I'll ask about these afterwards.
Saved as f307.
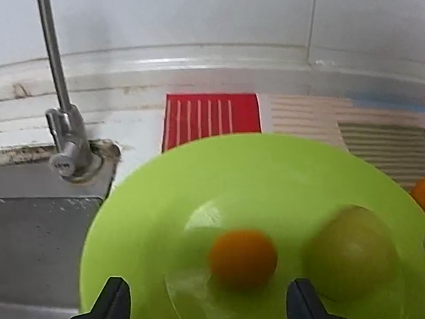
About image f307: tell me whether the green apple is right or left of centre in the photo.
right
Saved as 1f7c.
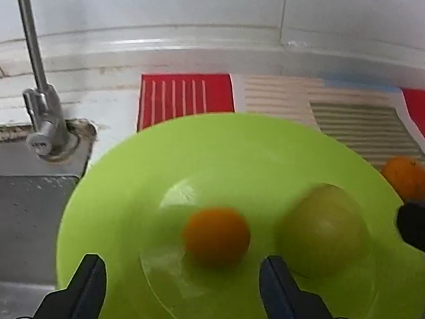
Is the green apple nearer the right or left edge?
right
